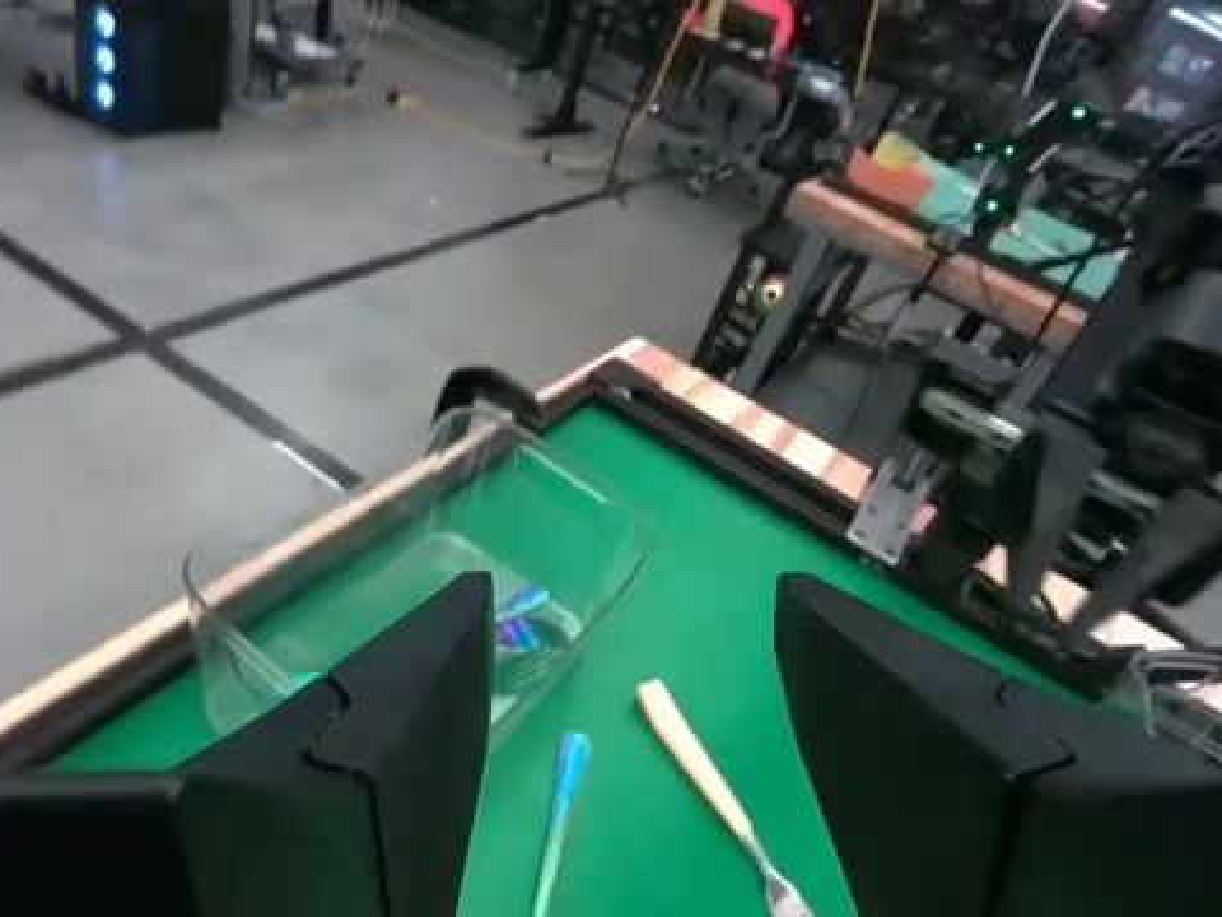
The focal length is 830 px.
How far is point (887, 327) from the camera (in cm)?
307.5
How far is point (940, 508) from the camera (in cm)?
72.9
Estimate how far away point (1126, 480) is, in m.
0.334
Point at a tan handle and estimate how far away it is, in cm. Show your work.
Location: (658, 701)
Edges: (644, 683), (745, 842)
Size in pixels = sqrt((745 - 644)^2 + (842 - 683)^2) = 188 px
Actual size ≈ 11.2 cm
Depth = focal length * actual size / size in pixels = 830 * 11.2 / 188 = 49.4 cm
